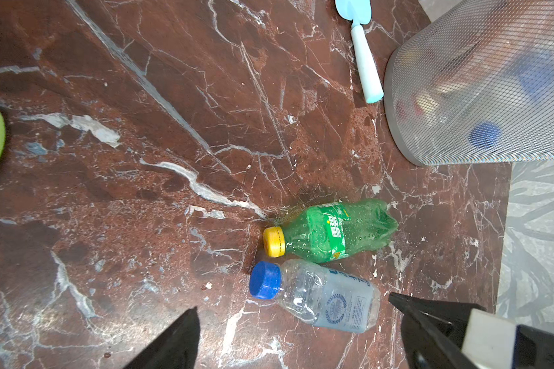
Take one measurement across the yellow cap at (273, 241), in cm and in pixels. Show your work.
Actual span ≈ 2.9 cm
Endpoints: (271, 227), (276, 256)
Apparent span = √((276 - 271)² + (256 - 227)²) = 29 px
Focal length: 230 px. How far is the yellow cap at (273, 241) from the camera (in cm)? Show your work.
Depth = focal length · actual span / apparent span = 230 · 2.9 / 29 = 23.0 cm
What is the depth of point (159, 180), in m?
0.201
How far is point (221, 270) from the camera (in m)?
0.228
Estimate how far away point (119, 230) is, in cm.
18.6
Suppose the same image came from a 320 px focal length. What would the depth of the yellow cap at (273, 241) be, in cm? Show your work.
Depth = focal length · actual span / apparent span = 320 · 2.9 / 29 = 32.0 cm
